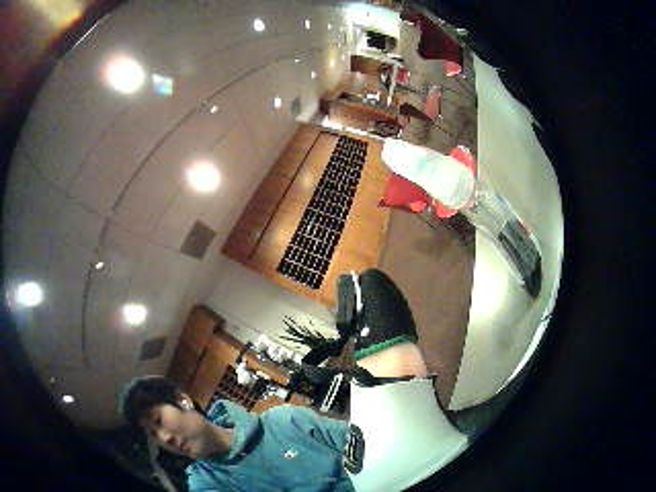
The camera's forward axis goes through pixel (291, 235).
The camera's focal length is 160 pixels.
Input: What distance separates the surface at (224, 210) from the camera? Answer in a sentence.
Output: The surface at (224, 210) sits about 2.66 m away.
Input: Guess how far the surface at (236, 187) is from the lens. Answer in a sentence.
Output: It's 2.70 m away.
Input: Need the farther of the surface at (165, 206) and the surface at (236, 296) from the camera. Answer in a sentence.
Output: The surface at (236, 296) is the farther one.
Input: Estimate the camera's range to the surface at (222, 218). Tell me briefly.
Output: About 2.70 m from the camera.
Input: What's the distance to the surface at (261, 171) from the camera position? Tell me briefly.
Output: Roughly 3.09 m.
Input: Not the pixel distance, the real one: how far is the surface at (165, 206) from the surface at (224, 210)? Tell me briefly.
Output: Around 1.11 m.
